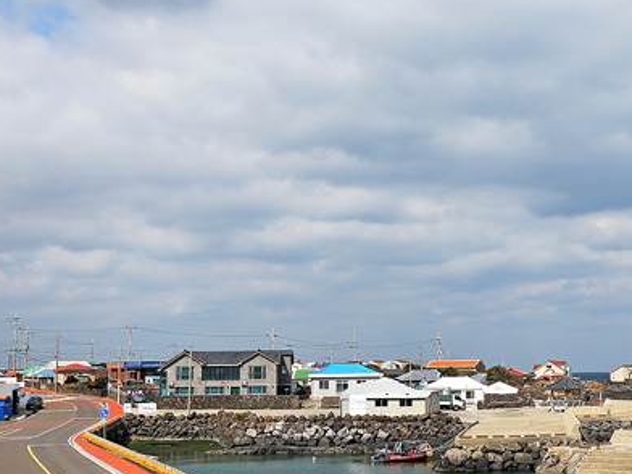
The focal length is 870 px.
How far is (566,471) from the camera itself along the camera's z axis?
65.4m

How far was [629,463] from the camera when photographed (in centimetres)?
6241

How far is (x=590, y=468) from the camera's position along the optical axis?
6395 centimetres

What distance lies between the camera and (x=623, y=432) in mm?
69318

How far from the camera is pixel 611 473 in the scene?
204 ft

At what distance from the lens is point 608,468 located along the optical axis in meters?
63.1

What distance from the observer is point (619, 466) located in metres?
62.6

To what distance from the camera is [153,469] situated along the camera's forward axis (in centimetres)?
6197
